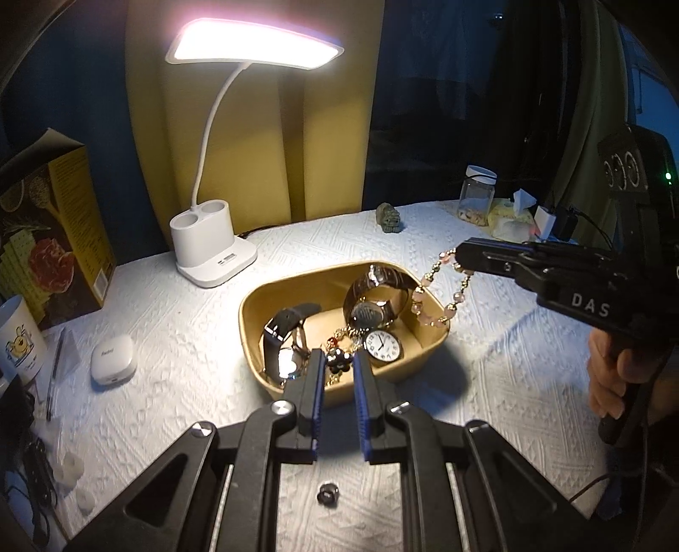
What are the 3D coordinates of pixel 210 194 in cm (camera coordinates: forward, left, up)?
(33.5, 18.6, 14.0)

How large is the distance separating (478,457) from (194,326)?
0.904ft

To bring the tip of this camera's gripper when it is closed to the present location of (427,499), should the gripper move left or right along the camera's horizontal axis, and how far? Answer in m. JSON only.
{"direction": "right", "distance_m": 0.021}

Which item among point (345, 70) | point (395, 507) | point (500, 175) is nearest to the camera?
point (395, 507)

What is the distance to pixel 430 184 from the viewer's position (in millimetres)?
570

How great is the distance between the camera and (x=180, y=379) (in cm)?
20.0

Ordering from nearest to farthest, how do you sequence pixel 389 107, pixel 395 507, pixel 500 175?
pixel 395 507, pixel 389 107, pixel 500 175

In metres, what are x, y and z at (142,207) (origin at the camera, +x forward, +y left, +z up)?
(0.327, 0.318, 0.135)

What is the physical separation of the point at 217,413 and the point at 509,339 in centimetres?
31.4

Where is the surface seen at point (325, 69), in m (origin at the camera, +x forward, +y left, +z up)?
(0.264, 0.015, 0.303)

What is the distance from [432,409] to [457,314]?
12.8cm

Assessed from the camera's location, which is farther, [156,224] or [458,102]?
[458,102]

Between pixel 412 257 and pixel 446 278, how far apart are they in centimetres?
6.1

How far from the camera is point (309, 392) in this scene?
8.9 centimetres

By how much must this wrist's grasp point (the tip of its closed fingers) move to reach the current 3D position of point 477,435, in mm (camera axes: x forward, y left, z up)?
(-69, -43, -9)

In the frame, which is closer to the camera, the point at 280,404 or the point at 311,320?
the point at 280,404

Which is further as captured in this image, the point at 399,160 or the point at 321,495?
the point at 399,160

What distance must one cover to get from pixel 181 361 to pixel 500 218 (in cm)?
54.7

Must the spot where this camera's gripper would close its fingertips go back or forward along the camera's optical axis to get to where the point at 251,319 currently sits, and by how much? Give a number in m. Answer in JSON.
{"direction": "forward", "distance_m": 0.088}

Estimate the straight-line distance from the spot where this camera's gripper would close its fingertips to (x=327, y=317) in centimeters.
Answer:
13.7

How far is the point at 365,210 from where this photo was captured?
1.614 ft

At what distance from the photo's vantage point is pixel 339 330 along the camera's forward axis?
24.9cm

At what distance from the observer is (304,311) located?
185 millimetres

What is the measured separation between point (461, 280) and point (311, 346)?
227mm

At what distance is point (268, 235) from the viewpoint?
39.9 centimetres

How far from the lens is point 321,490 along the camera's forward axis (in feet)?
0.462

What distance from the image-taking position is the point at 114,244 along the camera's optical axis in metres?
0.313
